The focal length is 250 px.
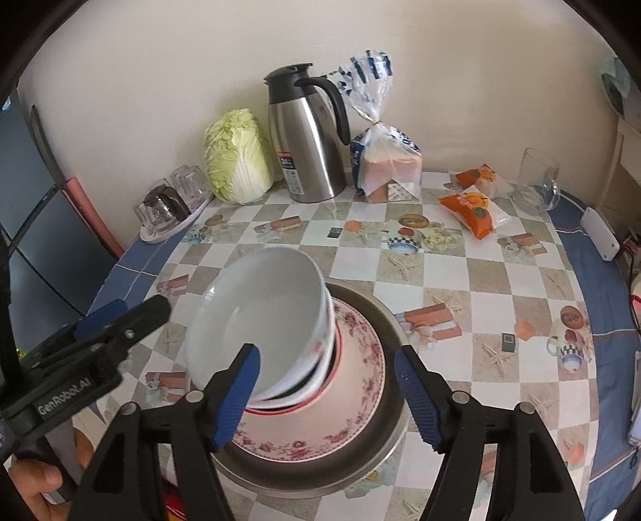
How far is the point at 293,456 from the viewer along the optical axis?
169 mm

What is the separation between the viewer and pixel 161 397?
277mm

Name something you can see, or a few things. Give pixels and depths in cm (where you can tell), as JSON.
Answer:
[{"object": "plate", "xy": [361, 361], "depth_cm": 23.7}, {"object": "glass mug", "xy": [537, 184]}, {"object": "bowls", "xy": [261, 305], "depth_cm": 18.8}, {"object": "white power strip", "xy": [599, 233]}]

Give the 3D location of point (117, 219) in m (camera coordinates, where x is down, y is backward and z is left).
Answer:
(-0.355, -0.979, 1.166)

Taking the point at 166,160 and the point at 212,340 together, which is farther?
the point at 166,160

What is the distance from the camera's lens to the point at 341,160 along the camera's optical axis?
1.503 ft

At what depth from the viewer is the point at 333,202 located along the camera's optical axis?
46.7cm

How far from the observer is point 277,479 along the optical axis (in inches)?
6.23

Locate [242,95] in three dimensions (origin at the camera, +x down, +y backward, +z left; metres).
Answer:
(-0.445, -0.439, 0.198)

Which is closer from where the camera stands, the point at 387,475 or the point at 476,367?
the point at 387,475

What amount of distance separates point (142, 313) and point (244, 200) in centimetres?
44.7

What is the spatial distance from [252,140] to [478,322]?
49.4 centimetres

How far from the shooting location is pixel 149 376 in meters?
0.303

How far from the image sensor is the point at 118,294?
1.496 feet

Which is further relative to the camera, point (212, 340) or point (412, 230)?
point (412, 230)

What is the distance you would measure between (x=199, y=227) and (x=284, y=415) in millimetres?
481

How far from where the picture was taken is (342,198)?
0.471 meters

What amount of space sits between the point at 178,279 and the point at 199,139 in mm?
433
